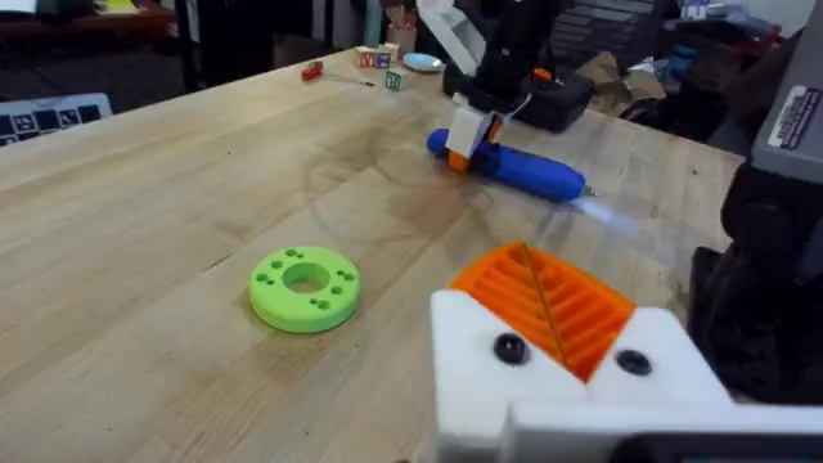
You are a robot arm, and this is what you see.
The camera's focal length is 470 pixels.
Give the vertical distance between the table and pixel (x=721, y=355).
It's 16mm up.
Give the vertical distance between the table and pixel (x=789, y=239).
Its height is 120mm.
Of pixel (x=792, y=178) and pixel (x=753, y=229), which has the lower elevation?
It's pixel (x=753, y=229).
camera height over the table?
The camera is at 281mm.
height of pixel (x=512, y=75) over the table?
Its height is 138mm.
